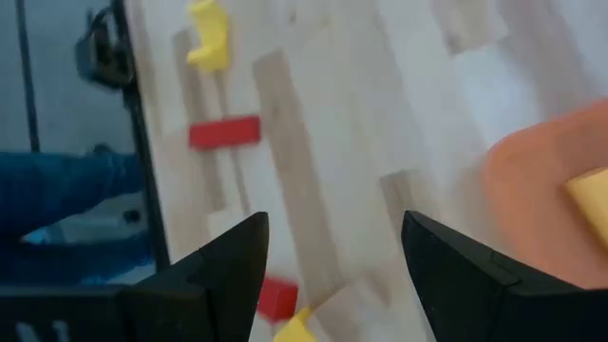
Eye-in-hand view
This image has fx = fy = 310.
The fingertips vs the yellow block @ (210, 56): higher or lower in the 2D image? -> Lower.
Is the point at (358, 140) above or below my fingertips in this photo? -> Above.
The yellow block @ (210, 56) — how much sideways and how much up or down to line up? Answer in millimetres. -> Left: 107 millimetres, up: 56 millimetres.
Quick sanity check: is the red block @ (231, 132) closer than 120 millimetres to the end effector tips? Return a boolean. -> False
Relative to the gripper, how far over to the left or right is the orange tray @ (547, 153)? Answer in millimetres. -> Right: 171 millimetres.
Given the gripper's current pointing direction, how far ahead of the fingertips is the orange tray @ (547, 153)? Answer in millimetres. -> About 126 millimetres.
